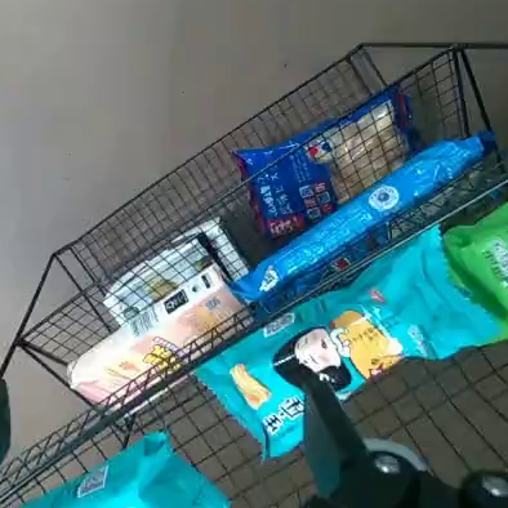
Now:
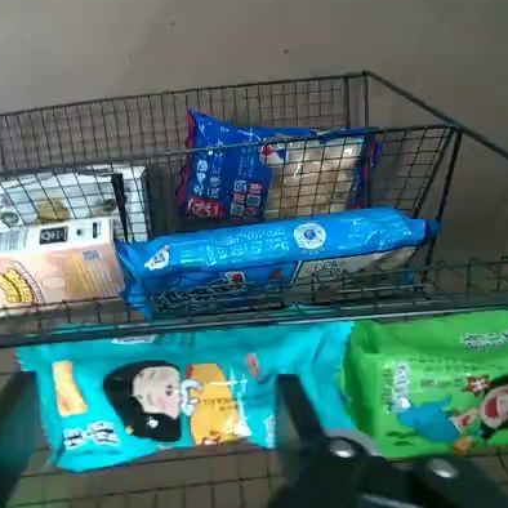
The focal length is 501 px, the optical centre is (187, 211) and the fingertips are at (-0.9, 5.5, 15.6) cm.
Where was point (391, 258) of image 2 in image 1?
[465, 182]
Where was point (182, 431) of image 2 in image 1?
[350, 372]
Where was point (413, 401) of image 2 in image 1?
out of view
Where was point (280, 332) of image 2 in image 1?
[385, 263]
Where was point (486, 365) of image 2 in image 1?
out of view
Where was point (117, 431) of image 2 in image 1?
[302, 400]
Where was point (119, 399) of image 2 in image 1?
[291, 371]
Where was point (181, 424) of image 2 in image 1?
[347, 367]
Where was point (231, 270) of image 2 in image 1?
[333, 258]
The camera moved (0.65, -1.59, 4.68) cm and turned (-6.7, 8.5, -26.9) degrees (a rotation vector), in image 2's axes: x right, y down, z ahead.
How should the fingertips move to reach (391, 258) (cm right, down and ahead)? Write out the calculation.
Match in image 1: (465, 182)
Lens distortion: small
With the camera's turn undone = (465, 182) rotated by (6.7, -8.5, 26.9) degrees = (374, 233)
Shift in y = 233 - 258 = -25 px
Pixels from centre = 233 - 211 = 22 px
Depth = (focal length * move down - pixels from centre * move ahead) / shift = (501 * (-1.59) - 22 * 4.68) / (-25) = (-796.59 - 102.96) / (-25) = -899.55 / (-25) = 36.0 cm
Right of the camera = (x - centre x) * depth / focal length = (391 - 187) * 36.0 / 501 = 14.7 cm
Down from the camera = (y - centre y) * depth / focal length = (258 - 211) * 36.0 / 501 = 3.4 cm
Offset = (right, down, depth) - fingertips = (14.7, 3.4, 36.0) - (-0.9, 5.5, 15.6) = (15.6, -2.1, 20.4) cm
Between the fingers? no
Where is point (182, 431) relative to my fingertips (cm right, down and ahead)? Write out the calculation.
Match in image 1: (350, 372)
Lens distortion: small
With the camera's turn undone = (350, 372) rotated by (6.7, -8.5, 26.9) degrees = (198, 344)
Shift in y = 344 - 431 = -87 px
Pixels from centre = 344 - 211 = 133 px
Depth = (focal length * move down - pixels from centre * move ahead) / shift = (501 * (-1.59) - 133 * 4.68) / (-87) = (-796.59 - 622.44) / (-87) = -1419.03 / (-87) = 16.3 cm
Right of the camera = (x - centre x) * depth / focal length = (182 - 187) * 16.3 / 501 = -0.2 cm
Down from the camera = (y - centre y) * depth / focal length = (431 - 211) * 16.3 / 501 = 7.2 cm
Offset = (right, down, depth) - fingertips = (-0.2, 7.2, 16.3) - (-0.9, 5.5, 15.6) = (0.7, 1.7, 0.7) cm
Between the fingers? no
